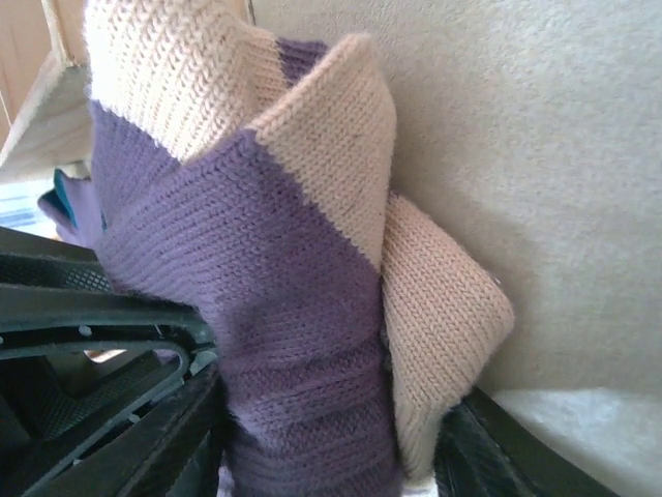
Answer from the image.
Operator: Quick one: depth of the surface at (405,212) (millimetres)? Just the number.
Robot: 77
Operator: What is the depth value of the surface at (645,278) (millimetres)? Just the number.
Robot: 61
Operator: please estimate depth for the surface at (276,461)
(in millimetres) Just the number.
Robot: 74
